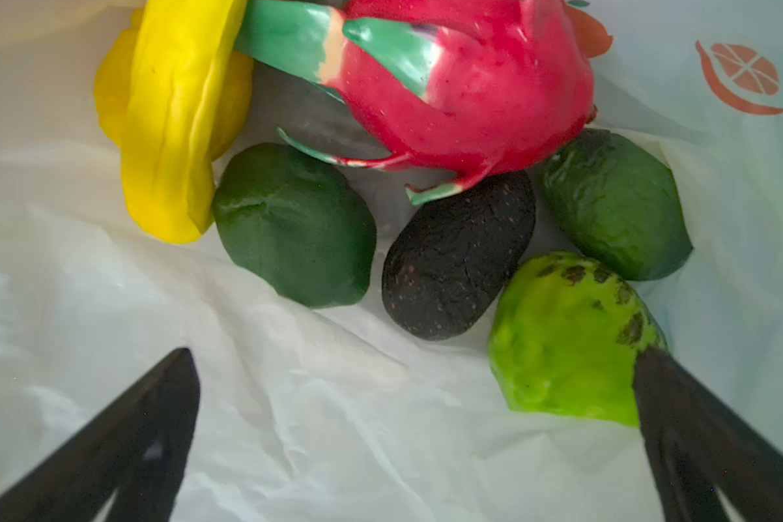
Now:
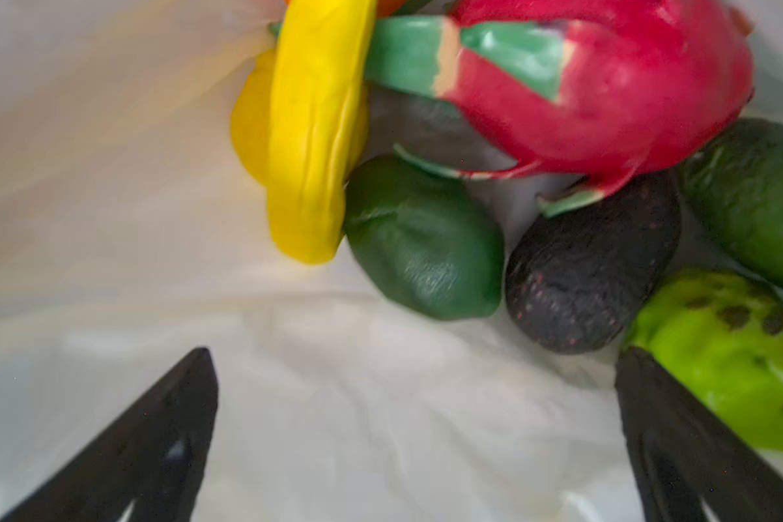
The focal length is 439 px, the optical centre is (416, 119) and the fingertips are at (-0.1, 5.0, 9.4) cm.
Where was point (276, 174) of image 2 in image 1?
[132, 143]
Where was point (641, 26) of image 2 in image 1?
[501, 40]
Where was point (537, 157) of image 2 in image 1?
[408, 149]
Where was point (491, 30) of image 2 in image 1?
[369, 26]
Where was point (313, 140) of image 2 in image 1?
[173, 112]
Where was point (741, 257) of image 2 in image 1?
[584, 245]
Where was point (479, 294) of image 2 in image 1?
[348, 282]
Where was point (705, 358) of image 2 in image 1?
[557, 312]
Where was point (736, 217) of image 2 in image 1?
[582, 209]
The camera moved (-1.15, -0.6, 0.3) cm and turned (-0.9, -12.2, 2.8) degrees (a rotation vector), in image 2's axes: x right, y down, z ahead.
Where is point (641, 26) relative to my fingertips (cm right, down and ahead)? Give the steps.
Match in image 1: (501, 40)
Lens distortion: small
Without the rotation = (501, 40) rotated by (0.9, 12.2, -2.8) degrees = (600, 21)
Shift in x = 600 − 641 = -41 px
Pixels from centre = 600 − 416 = 184 px
Depth = (focal length × move right − pixels from centre × move ahead) / shift = (439 × (-1.15) − 184 × 0.3) / (-41) = (-504.85 − 55.2) / (-41) = -560.05 / (-41) = 13.7 cm
Right of the camera ≈ 7.0 cm
Down from the camera ≈ -2.7 cm
From the fingertips = (right, down, depth) − fingertips = (7.0, -2.7, 13.7) − (-0.1, 5.0, 9.4) = (7.1, -7.7, 4.3) cm
Between the fingers? no
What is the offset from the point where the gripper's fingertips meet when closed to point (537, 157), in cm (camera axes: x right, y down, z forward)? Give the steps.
Match in image 1: (408, 149)
Lens distortion: small
Without the rotation = (408, 149) rotated by (0.9, 12.2, -2.8) degrees = (504, 141)
Shift in x = 504 − 537 = -33 px
Pixels from centre = 504 − 416 = 88 px
Depth = (focal length × move right − pixels from centre × move ahead) / shift = (439 × (-1.15) − 88 × 0.3) / (-33) = (-504.85 − 26.4) / (-33) = -531.25 / (-33) = 16.1 cm
Right of the camera = (x − centre x) × depth / focal length = (537 − 416) × 16.1 / 439 = 4.4 cm
Down from the camera = (y − centre y) × depth / focal length = (157 − 119) × 16.1 / 439 = 1.4 cm
From the fingertips = (right, down, depth) − fingertips = (4.4, 1.4, 16.1) − (-0.1, 5.0, 9.4) = (4.5, -3.6, 6.7) cm
Between the fingers? no
